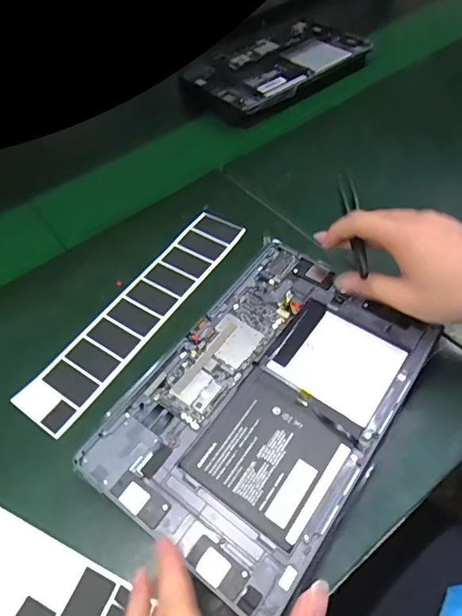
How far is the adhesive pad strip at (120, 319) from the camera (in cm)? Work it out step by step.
Opposite edges: (32, 421), (231, 222)
Actual size ≈ 26.7 cm
Apparent size = √((231 − 32)² + (421 − 222)²) = 281 px
Focal length ≈ 450 px
Depth = focal length × actual size / apparent size = 450 × 26.7 / 281 = 42.8 cm
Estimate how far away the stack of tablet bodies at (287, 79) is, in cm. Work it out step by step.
Opposite edges: (193, 110), (359, 36)
Actual size ≈ 26.3 cm
Apparent size = √((359 − 193)² + (110 − 36)²) = 182 px
Depth = focal length × actual size / apparent size = 450 × 26.3 / 182 = 65.0 cm
